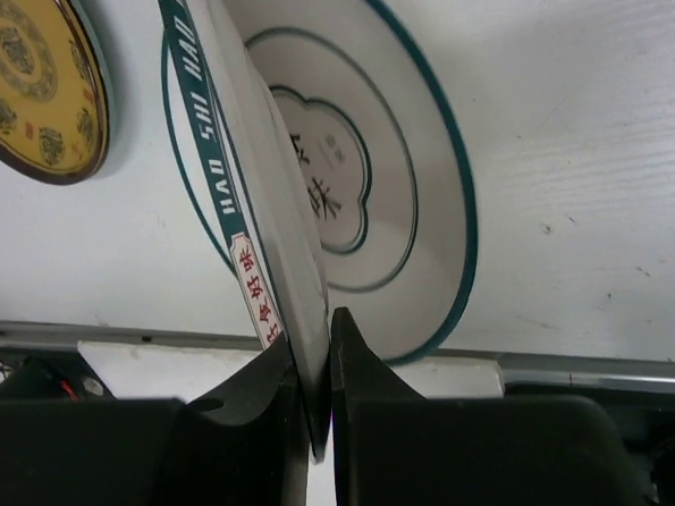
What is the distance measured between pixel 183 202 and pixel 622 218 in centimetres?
22.6

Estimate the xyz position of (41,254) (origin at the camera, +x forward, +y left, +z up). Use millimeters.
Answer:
(376, 250, -1)

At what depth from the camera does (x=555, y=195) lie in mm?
181

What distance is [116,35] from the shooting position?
219 millimetres

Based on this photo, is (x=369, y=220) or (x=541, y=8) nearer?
(x=541, y=8)

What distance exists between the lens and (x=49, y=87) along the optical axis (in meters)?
0.246

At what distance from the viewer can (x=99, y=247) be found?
33.5 centimetres

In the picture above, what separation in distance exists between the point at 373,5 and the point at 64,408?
0.559ft

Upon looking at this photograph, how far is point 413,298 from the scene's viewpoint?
23.2cm

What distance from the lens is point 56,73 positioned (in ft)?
0.778

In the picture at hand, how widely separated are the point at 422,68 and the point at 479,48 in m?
0.022

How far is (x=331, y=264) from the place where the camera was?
0.243 metres

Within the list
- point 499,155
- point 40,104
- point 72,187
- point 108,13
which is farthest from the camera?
point 72,187

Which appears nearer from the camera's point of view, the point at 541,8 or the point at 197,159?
the point at 541,8

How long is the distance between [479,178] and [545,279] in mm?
59

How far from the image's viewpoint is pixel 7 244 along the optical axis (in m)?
0.390

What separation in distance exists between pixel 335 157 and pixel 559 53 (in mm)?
99

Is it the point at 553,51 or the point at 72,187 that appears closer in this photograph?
the point at 553,51

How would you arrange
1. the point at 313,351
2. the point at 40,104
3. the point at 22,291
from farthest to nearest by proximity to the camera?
the point at 22,291, the point at 40,104, the point at 313,351

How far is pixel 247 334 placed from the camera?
0.320 metres

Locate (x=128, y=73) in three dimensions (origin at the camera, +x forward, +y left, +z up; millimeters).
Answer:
(229, 107, 93)

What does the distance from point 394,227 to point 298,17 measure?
0.099m

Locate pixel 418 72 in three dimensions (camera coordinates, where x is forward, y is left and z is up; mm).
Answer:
(172, -31, 70)
